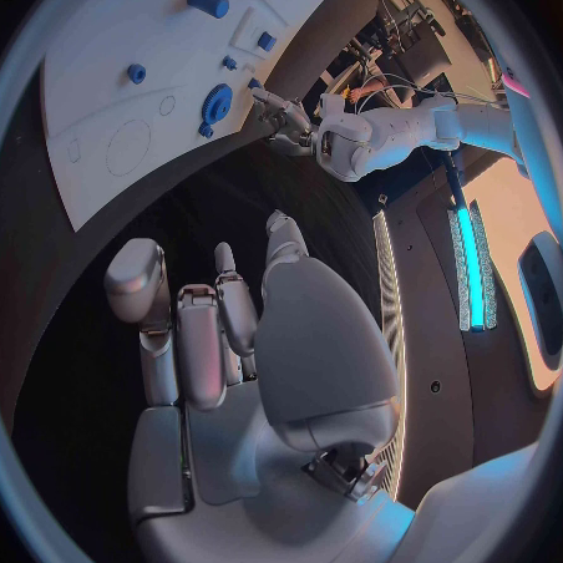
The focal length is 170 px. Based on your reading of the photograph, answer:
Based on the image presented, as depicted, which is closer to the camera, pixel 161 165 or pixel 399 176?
pixel 161 165

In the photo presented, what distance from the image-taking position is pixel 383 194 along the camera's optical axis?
7.621 ft

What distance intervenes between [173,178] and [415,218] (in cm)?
264.3

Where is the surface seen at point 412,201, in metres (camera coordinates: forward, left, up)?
(2.037, -2.038, 0.981)

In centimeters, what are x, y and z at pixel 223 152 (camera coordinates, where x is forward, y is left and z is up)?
(40.1, 15.9, 29.2)

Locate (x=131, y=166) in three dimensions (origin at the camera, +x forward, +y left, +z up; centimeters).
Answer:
(14.1, 19.0, 12.0)

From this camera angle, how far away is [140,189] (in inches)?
7.57

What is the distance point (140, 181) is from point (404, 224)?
8.840 ft

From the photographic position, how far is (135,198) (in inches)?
7.57

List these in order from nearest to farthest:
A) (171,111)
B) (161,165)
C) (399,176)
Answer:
(171,111)
(161,165)
(399,176)

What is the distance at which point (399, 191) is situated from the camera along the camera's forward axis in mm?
2253

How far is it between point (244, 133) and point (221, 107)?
0.255 meters

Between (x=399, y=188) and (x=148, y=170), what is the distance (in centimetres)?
317.1

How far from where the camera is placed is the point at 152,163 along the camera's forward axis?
0.177 metres

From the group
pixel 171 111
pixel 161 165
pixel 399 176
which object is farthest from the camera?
pixel 399 176

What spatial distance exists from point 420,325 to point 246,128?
164.7 cm

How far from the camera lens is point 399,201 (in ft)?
7.501

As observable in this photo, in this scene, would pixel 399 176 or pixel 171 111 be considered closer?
pixel 171 111

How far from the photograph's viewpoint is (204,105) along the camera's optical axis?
7.22 inches

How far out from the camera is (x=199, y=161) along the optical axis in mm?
326

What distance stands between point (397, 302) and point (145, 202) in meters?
1.926

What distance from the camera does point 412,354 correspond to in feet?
3.596
